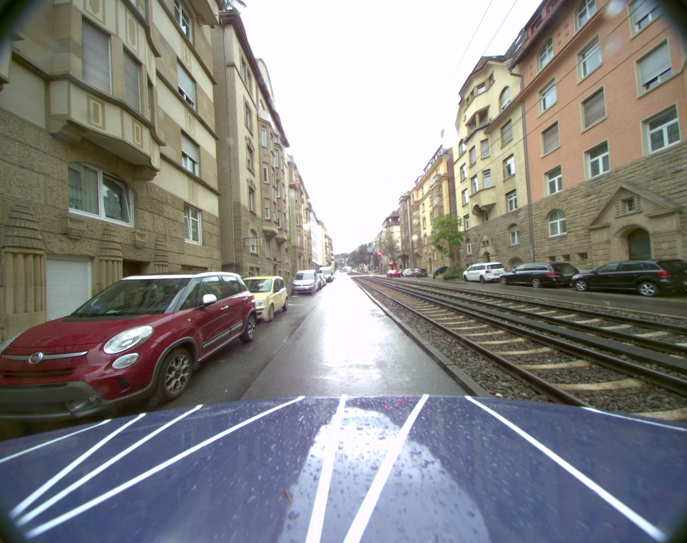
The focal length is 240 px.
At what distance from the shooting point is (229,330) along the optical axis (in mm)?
4601

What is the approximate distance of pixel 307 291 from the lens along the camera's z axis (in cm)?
1722

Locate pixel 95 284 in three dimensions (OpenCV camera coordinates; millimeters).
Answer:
(-6837, 279, 6605)

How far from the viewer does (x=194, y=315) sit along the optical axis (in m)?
3.65

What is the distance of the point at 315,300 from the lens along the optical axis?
47.7 ft

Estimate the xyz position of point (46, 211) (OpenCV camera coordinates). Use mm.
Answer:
(-6914, -1446, 5598)

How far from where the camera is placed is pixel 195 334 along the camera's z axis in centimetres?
358

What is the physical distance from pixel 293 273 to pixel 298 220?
9.64 metres

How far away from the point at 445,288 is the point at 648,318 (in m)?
11.0

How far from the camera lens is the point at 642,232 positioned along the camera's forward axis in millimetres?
13501

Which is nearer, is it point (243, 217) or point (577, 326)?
point (577, 326)

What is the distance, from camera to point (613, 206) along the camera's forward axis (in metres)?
14.2

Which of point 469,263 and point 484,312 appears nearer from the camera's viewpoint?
point 484,312

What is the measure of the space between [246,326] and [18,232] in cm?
496

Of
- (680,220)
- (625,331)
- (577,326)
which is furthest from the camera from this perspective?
(680,220)

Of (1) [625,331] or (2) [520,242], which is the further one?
(2) [520,242]

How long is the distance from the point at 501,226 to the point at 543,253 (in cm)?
580

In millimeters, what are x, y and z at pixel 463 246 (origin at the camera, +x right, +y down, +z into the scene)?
(15988, -3678, 32383)

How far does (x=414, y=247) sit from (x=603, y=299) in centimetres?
4236

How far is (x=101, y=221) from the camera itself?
23.2ft

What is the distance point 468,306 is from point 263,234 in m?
17.0

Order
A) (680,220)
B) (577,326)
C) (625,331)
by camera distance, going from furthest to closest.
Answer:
(680,220) > (577,326) > (625,331)

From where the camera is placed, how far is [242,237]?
54.0ft
